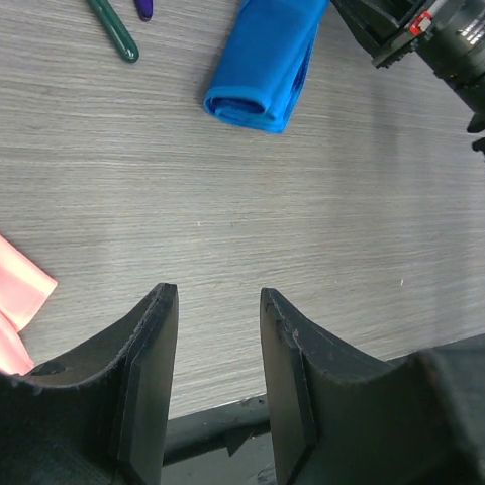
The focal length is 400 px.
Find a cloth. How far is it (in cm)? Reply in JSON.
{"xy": [260, 76], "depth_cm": 30.2}
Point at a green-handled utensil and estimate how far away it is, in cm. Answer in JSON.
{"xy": [116, 30], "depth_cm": 29.6}
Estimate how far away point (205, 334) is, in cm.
36.4
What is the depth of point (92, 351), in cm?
8.6
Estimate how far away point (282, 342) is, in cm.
9.3
